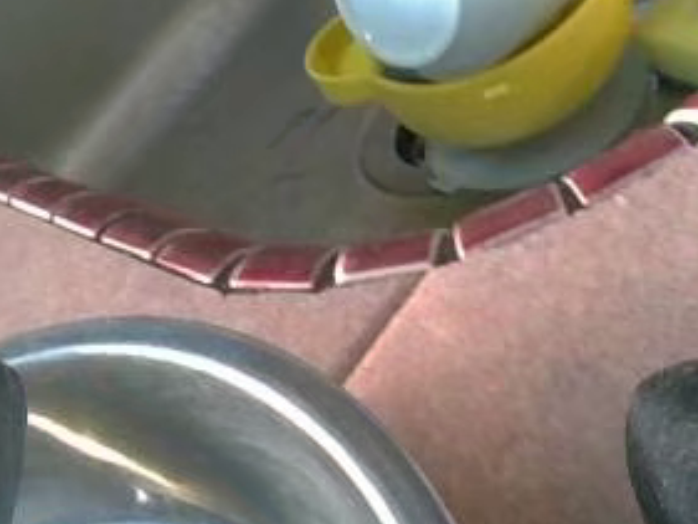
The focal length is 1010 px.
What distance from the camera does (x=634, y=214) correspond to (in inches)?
5.98

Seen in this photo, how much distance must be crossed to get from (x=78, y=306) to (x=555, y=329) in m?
0.099

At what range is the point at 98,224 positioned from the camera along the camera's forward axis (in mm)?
215

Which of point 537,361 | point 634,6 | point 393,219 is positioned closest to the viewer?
point 537,361

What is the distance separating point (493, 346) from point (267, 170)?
1.108ft

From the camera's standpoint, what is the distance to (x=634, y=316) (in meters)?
0.140

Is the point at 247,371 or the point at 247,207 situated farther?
the point at 247,207

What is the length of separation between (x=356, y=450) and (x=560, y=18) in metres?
0.280

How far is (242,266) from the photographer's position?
0.184m

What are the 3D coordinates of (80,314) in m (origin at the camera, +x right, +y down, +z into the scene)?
(-0.053, 0.011, 0.196)

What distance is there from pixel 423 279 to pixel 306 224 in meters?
0.279

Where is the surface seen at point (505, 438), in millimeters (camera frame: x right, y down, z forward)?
(21, 24, 136)

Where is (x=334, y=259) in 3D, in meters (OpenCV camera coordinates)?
(-0.003, 0.000, 0.176)

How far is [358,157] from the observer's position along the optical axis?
17.94 inches

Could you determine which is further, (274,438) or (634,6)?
(634,6)

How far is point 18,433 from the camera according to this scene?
101 millimetres

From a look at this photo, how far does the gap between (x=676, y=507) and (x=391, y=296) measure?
0.250 feet

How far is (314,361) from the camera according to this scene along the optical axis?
0.160 m

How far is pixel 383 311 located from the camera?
162 millimetres

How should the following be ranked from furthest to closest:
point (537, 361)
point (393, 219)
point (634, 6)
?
point (393, 219), point (634, 6), point (537, 361)

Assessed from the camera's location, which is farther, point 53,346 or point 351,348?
point 351,348

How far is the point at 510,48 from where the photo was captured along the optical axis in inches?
13.87

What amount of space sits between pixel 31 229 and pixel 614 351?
0.465 feet
